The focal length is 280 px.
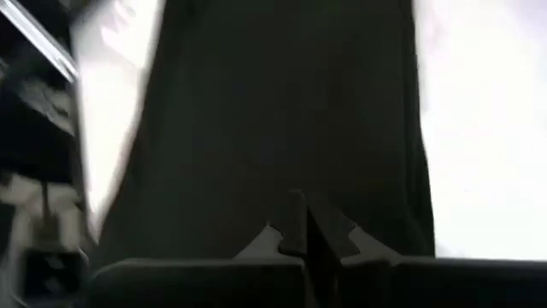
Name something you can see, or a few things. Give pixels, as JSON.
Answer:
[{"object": "dark cloth", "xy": [282, 111]}]

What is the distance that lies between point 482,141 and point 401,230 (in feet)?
0.20

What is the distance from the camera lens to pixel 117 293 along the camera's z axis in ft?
0.11

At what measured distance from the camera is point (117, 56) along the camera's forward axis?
0.39 metres

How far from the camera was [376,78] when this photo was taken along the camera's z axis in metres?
0.18

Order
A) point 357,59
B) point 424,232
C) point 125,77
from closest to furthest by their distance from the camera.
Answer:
point 424,232 → point 357,59 → point 125,77

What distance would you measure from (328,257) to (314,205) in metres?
0.02

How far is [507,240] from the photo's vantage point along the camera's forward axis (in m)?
0.12

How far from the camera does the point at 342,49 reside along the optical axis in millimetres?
201

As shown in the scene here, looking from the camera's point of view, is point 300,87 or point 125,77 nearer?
point 300,87

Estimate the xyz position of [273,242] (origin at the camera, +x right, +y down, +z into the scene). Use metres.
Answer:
(0.000, 0.020, 0.065)

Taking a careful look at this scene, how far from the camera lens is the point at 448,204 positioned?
0.453 feet

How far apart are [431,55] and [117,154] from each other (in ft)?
0.99

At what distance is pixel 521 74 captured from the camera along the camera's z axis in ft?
0.47

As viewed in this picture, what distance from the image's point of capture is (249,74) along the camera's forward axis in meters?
0.23

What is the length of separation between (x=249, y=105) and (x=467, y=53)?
0.477 ft

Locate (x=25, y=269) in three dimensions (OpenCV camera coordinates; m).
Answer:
(-0.176, 0.080, 0.194)

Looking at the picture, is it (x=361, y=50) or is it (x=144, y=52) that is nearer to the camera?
(x=361, y=50)
